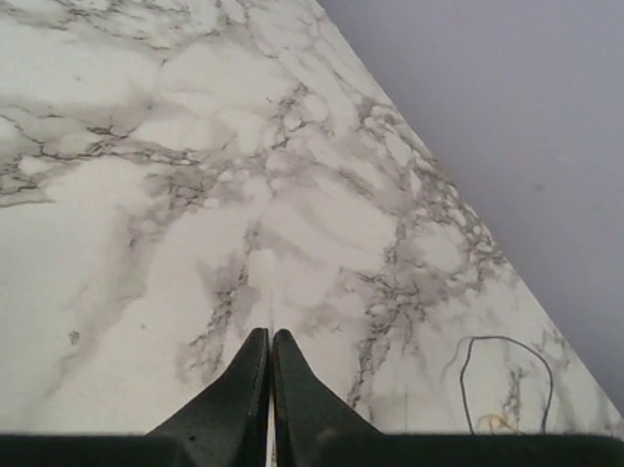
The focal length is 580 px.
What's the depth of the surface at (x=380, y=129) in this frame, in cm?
approx. 59.1 cm
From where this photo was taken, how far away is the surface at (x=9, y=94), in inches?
approx. 10.5 in
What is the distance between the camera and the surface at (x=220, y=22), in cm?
approx. 46.7 cm
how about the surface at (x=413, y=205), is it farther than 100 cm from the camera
no
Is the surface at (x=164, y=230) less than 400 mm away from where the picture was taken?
yes
